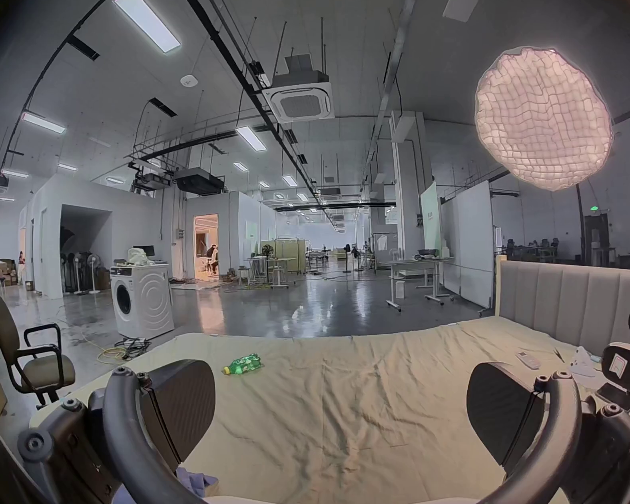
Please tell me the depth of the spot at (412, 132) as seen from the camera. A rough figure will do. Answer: 229 in
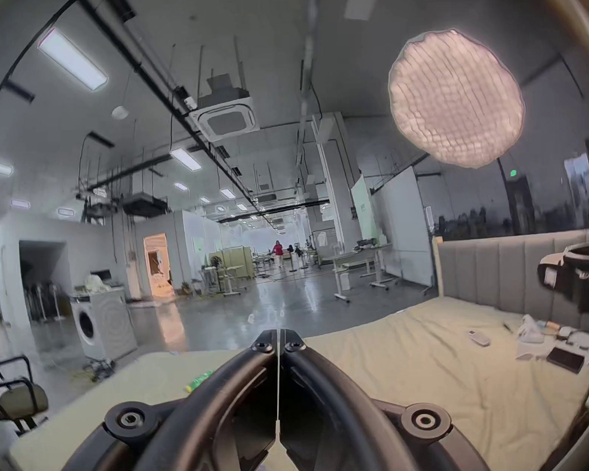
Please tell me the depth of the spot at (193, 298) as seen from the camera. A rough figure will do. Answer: 215 in
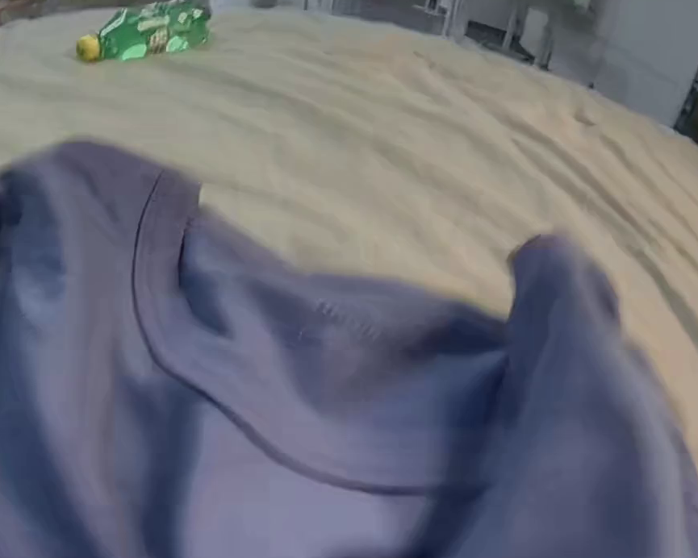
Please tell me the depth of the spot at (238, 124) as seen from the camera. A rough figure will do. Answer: 14 in
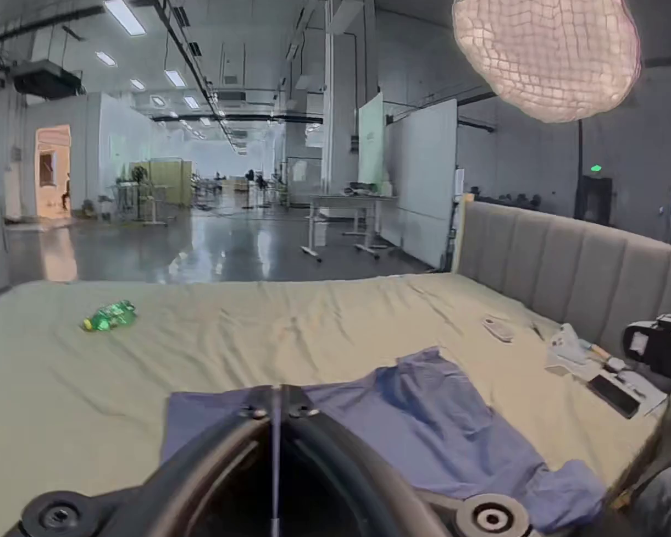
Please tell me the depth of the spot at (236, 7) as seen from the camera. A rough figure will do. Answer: 197 in
